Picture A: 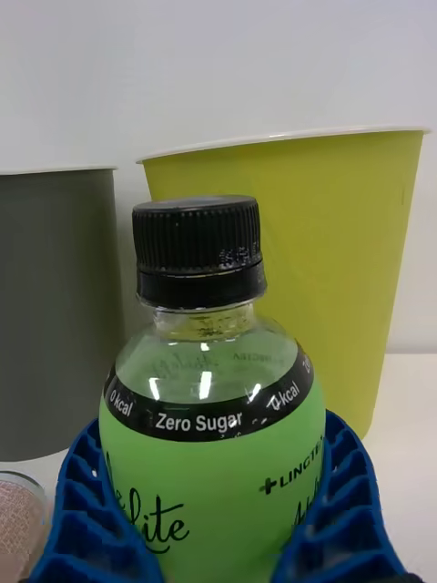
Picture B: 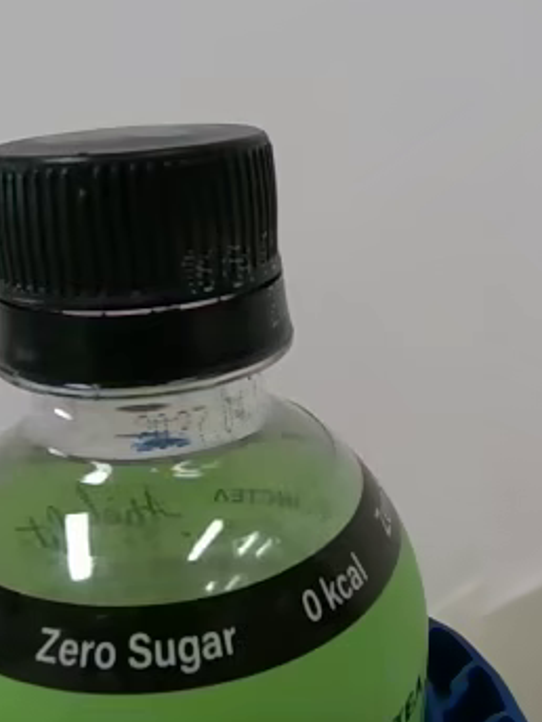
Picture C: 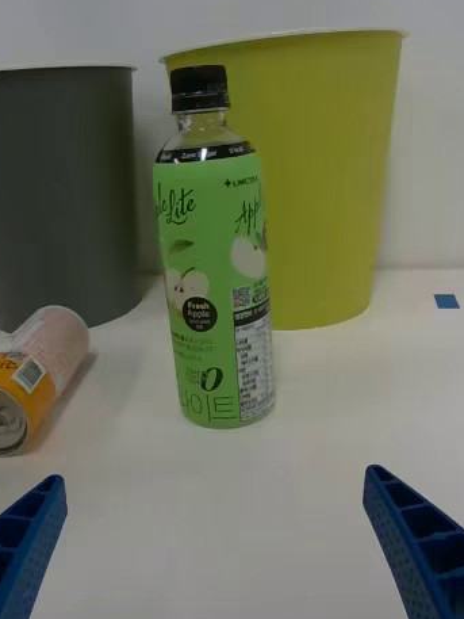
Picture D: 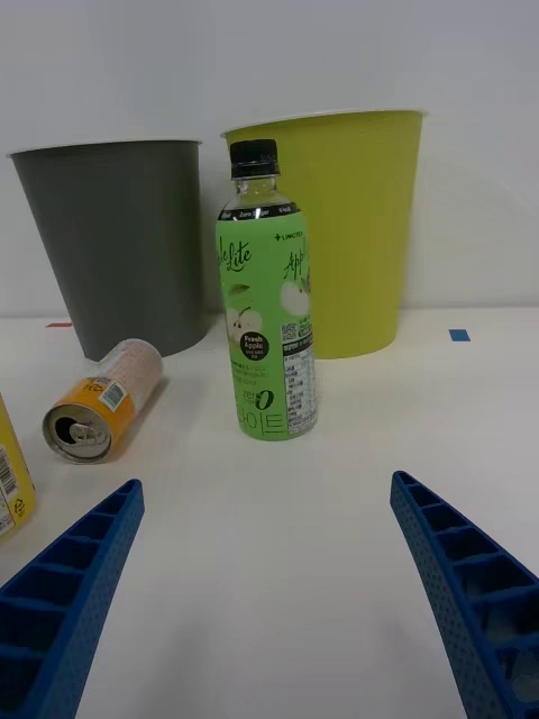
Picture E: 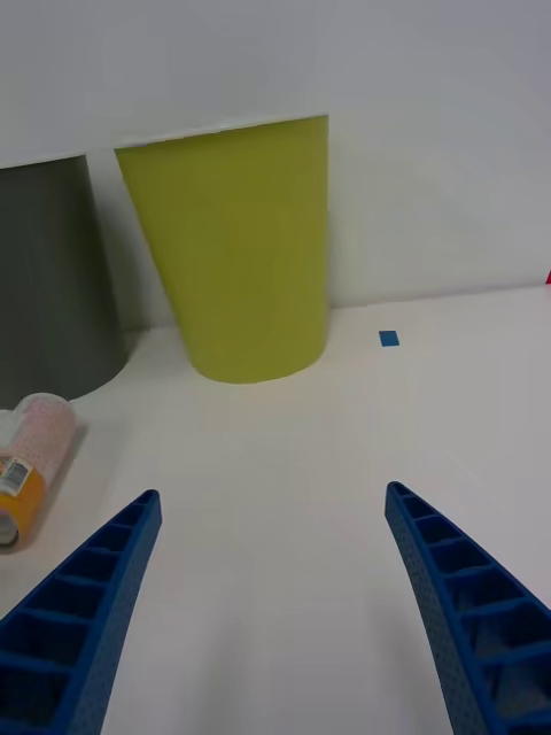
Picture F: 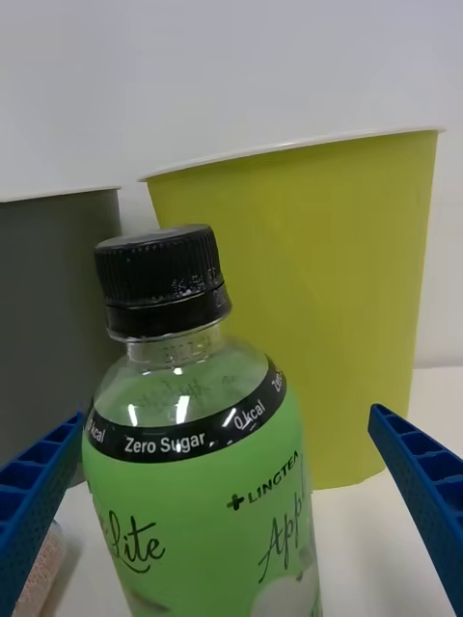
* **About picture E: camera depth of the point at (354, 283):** 58.0 cm
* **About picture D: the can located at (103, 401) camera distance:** 32.1 cm
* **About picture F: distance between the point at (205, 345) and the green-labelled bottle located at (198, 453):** 2.5 cm
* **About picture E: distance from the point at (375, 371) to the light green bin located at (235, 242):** 18.3 cm
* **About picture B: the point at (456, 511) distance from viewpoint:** 40.5 cm
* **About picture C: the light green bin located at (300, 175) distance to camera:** 41.4 cm
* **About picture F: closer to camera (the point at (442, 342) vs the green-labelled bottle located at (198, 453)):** the green-labelled bottle located at (198, 453)
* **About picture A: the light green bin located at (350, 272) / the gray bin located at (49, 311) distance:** 21.3 cm
